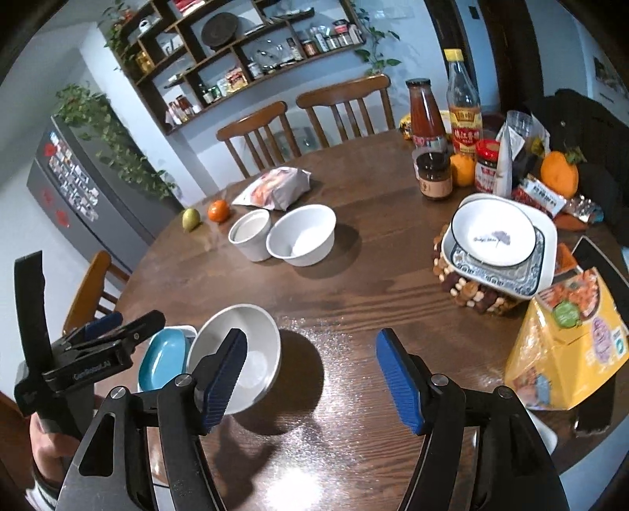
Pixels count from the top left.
Question: Depth reading at the surface at (x=475, y=191) in millimetres? Reply in plain English.
Answer: It's roughly 349 millimeters from the lens.

Question: Depth reading at the surface at (x=381, y=291) in millimetres? Reply in plain English.
Answer: It's roughly 308 millimeters from the lens.

Question: Depth reading at the surface at (x=233, y=252) in millimetres? Reply in plain English.
Answer: It's roughly 500 millimeters from the lens.

Question: Depth reading at the surface at (x=301, y=271) in millimetres? Reply in plain English.
Answer: It's roughly 386 millimeters from the lens.

Question: Depth reading at the surface at (x=428, y=361) in millimetres? Reply in plain English.
Answer: It's roughly 228 millimeters from the lens.

Question: Depth reading at the surface at (x=122, y=140) in millimetres? Reply in plain English.
Answer: It's roughly 1042 millimeters from the lens.

Question: how far away is the surface at (x=512, y=222) from the camera in this shot
In millimetres, please. Reply in plain English.
Answer: Close to 231 millimeters.

